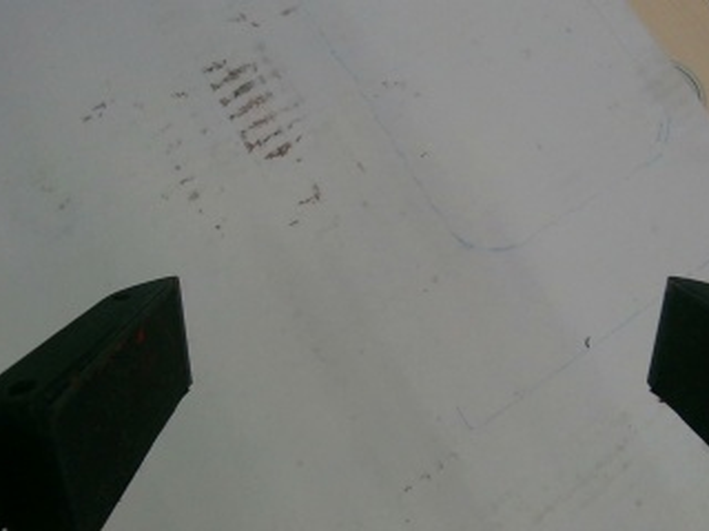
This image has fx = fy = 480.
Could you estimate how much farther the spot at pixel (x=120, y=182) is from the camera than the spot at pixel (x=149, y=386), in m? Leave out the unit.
0.190
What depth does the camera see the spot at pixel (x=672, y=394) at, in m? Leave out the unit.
0.089
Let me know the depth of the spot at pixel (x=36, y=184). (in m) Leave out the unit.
0.266
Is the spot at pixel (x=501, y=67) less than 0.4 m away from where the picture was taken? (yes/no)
yes
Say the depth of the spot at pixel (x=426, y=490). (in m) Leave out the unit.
0.250
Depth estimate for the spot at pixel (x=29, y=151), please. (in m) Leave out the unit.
0.270
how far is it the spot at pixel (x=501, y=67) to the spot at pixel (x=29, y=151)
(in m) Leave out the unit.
0.285
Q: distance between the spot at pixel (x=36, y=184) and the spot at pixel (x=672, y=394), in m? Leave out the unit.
0.301
